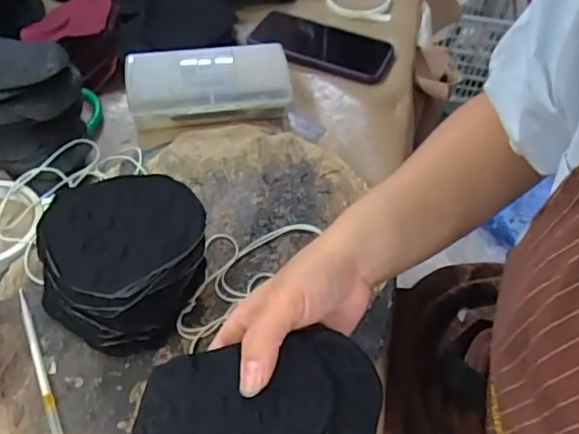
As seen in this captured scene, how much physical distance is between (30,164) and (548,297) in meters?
0.422

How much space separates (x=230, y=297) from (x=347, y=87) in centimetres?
30.5

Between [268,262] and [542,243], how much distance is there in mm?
219

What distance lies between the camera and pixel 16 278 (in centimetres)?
43.2

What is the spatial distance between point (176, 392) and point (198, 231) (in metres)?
0.136

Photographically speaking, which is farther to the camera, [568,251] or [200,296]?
[200,296]

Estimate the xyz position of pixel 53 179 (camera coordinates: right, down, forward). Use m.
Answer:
(-0.208, -0.033, 0.494)

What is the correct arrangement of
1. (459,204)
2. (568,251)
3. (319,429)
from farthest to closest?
1. (459,204)
2. (319,429)
3. (568,251)

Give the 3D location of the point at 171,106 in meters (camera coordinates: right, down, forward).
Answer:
(-0.115, -0.108, 0.542)

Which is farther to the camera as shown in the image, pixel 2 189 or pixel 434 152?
pixel 2 189

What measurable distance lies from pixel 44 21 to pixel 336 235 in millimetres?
457

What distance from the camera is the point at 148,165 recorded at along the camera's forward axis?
1.694 ft

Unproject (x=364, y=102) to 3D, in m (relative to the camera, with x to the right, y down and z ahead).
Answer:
(0.083, -0.126, 0.610)

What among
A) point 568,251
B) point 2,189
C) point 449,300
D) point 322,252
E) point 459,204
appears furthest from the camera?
point 449,300

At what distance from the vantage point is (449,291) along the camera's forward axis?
544mm

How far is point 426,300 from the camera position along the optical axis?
1.774ft

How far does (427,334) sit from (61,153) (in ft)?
1.230

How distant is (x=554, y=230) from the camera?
11.73 inches

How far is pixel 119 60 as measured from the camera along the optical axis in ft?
1.928

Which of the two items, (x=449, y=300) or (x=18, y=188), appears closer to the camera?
(x=18, y=188)

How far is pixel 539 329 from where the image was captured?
0.964 feet

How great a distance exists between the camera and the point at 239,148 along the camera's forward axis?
53.8cm

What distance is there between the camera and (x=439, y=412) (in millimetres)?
463
